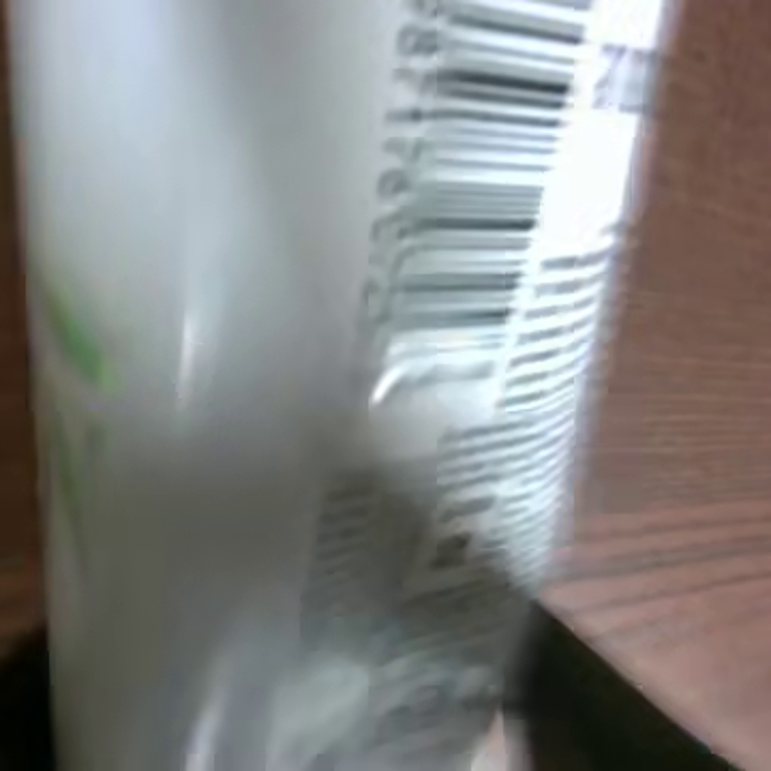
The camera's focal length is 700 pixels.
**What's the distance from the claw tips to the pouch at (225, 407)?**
Approximately 0.037 m.

